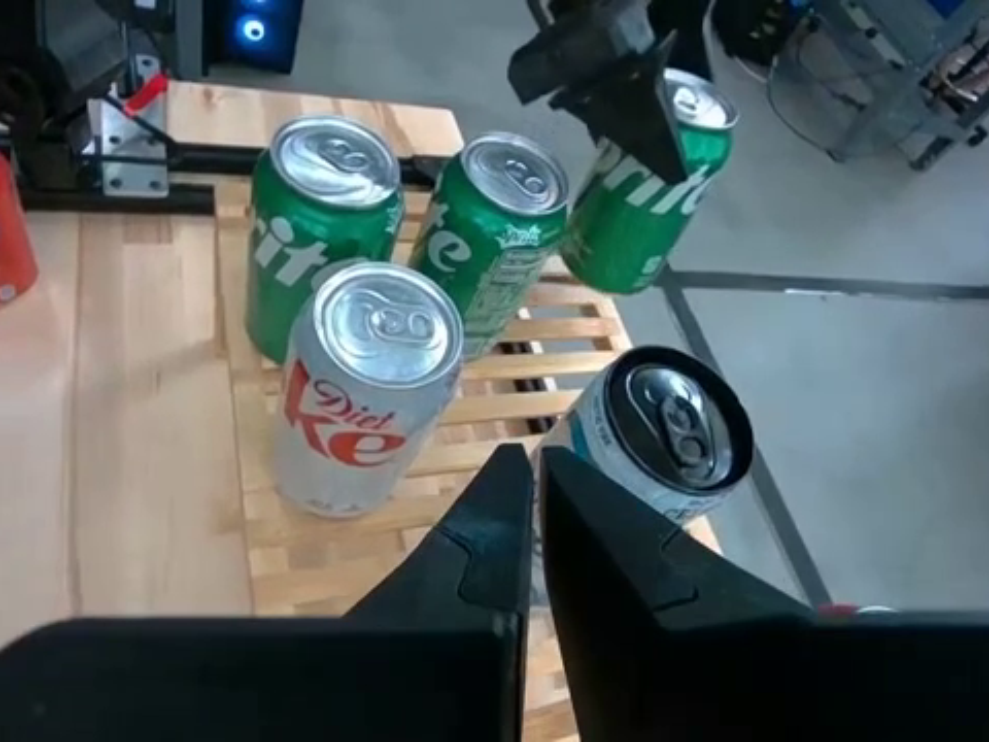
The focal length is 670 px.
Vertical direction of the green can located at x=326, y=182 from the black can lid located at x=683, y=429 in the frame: up
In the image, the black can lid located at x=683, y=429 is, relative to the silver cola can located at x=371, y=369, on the right.
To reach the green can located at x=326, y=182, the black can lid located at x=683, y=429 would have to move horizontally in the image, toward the left.
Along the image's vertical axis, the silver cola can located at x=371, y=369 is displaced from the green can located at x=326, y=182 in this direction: down.
